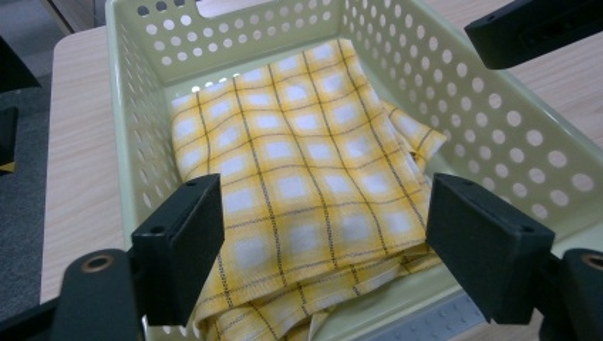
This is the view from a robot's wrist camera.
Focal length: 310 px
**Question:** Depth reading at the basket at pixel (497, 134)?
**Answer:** 0.184m.

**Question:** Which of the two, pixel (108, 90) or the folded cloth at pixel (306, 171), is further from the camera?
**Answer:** Pixel (108, 90).

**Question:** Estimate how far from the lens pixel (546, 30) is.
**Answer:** 0.112m.

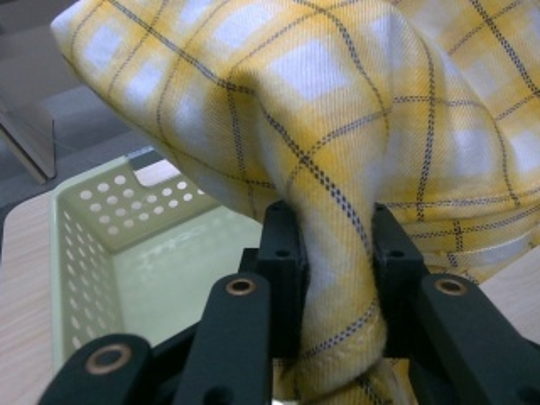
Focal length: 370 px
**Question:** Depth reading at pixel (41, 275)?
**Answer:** 0.361m.

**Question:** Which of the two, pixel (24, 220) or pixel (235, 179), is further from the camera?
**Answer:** Pixel (24, 220).

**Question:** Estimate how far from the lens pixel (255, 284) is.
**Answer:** 0.069m.

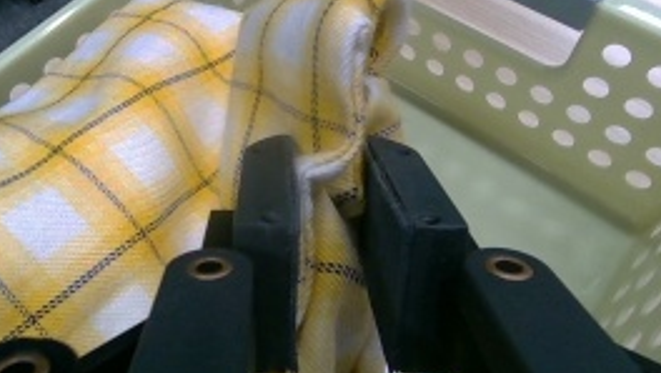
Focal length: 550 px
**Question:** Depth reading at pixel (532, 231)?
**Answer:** 0.231m.

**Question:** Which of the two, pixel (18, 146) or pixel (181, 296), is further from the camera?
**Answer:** Pixel (18, 146).

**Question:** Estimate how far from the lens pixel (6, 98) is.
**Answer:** 0.178m.

